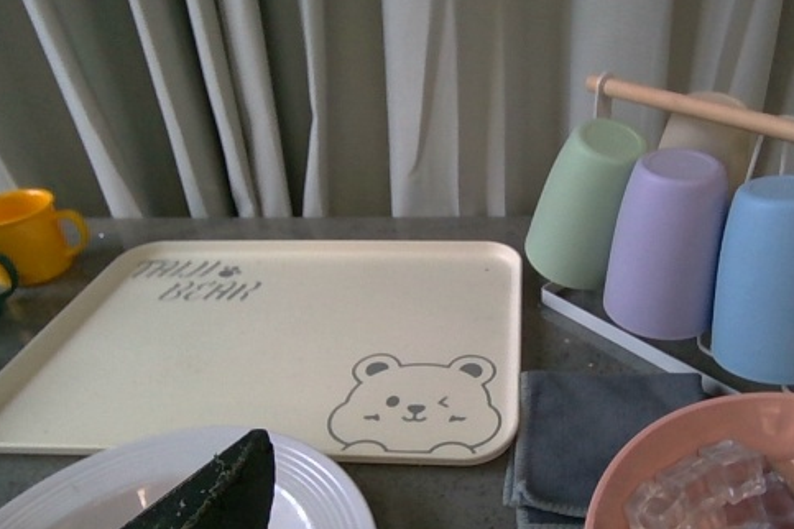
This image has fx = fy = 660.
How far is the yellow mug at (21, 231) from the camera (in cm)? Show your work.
Real span ~ 6.7 cm
Edges: (3, 254), (52, 195)
Span in pixels = sqrt((52 - 3)**2 + (254 - 195)**2) = 77 px
Distance = focal length * real span / span in pixels = 660 * 6.7 / 77 = 57.4 cm
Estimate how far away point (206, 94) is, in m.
0.647
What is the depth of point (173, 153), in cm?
68.1
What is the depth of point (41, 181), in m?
0.707
